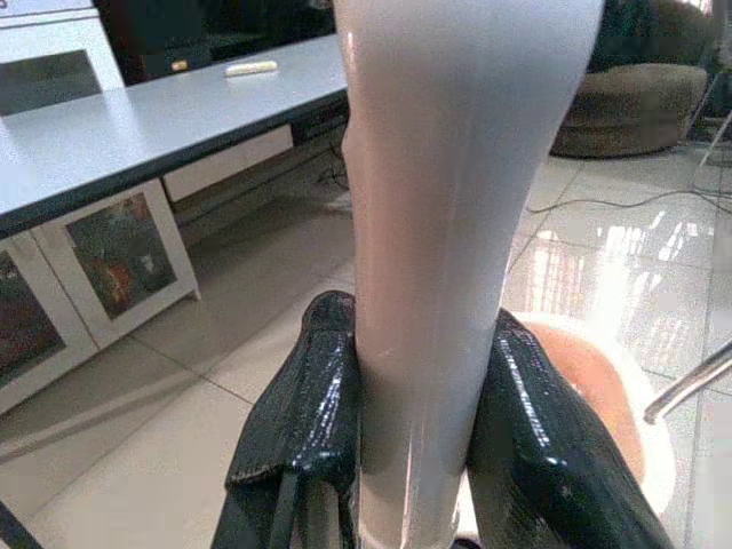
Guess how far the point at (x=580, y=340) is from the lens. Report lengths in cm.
About 50.7 cm
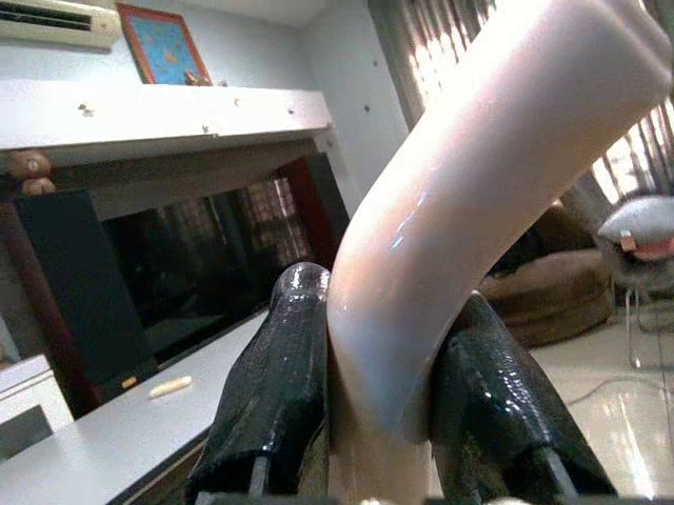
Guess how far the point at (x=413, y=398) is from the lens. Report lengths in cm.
About 6.8 cm
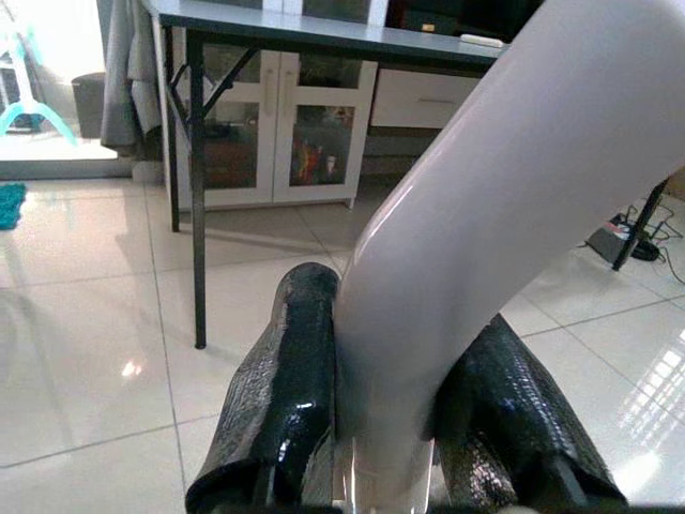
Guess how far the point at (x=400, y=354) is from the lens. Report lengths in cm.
About 6.2 cm
